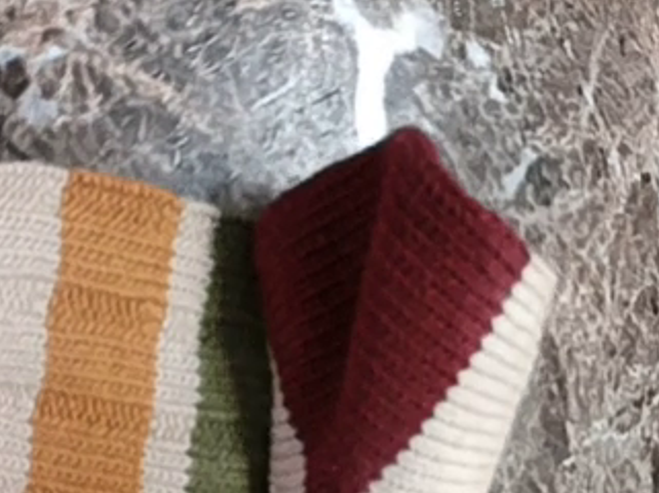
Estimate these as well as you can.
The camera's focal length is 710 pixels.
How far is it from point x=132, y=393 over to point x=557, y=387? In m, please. About 0.079 m
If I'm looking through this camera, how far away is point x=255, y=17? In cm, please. About 10.3 cm
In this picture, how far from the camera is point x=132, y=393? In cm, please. About 7.9 cm
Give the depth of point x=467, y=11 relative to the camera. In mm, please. About 119 mm
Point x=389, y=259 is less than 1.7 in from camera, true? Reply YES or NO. NO
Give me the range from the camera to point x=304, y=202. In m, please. About 0.086 m
